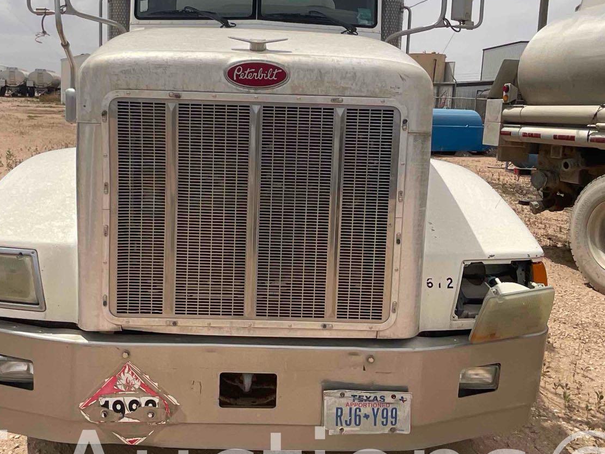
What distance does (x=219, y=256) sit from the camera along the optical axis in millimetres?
2353

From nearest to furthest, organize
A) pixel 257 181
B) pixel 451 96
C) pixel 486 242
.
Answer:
pixel 257 181, pixel 486 242, pixel 451 96

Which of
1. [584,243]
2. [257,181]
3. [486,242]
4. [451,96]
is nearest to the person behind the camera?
[257,181]

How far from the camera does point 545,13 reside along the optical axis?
15.4m

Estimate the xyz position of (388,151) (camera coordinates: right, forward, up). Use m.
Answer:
(0.35, 2.35, 0.31)

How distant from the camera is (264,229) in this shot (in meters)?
2.35

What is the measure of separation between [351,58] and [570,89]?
448cm

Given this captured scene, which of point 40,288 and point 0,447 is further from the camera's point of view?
point 0,447

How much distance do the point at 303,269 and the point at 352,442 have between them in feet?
2.42

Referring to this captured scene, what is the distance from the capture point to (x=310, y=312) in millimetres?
2452

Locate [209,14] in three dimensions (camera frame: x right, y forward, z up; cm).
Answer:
(-61, 360, 139)

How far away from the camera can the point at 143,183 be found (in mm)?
2250

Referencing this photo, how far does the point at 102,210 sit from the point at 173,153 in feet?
1.21

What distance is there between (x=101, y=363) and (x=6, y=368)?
1.41 ft

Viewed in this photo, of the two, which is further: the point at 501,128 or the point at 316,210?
the point at 501,128

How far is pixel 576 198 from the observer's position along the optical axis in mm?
6501

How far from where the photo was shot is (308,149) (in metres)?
2.29

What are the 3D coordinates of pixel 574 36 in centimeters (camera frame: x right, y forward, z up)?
(277, 591, 196)

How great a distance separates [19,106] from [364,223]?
4145 cm

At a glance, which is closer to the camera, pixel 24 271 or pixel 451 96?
pixel 24 271

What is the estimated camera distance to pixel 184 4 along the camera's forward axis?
147 inches

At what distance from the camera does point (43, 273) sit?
2.36m

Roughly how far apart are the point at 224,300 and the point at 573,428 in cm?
239
